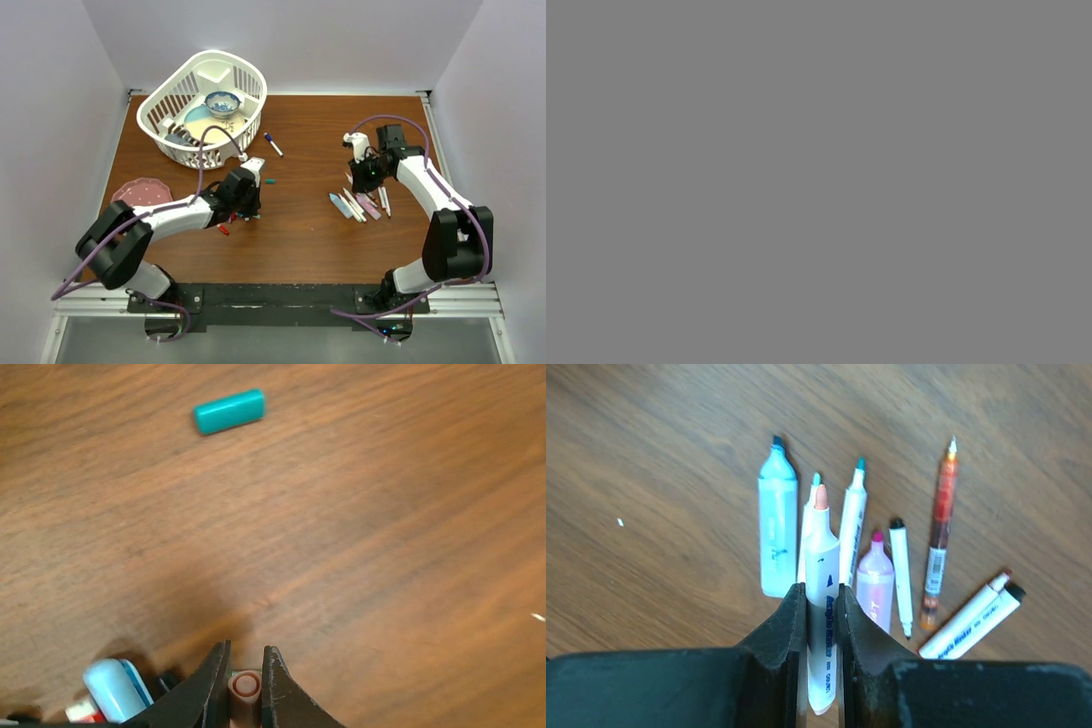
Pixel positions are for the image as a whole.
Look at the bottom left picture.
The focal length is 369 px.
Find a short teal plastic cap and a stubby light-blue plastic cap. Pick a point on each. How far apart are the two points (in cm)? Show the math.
Short teal plastic cap: pixel (230, 411), depth: about 15.8 cm
Stubby light-blue plastic cap: pixel (116, 689), depth: about 14.9 cm
Gap in the image plane: about 12.6 cm
Depth gap = 15.8 - 14.9 = 0.9 cm
Total distance = sqrt(gap in the image plane^2 + depth gap^2) = sqrt(12.6^2 + 0.9^2) = 12.6 cm
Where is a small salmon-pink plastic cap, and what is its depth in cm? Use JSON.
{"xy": [245, 687], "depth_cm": 12.1}
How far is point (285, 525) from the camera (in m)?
0.176
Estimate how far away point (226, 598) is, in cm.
17.4
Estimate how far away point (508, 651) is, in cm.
21.0
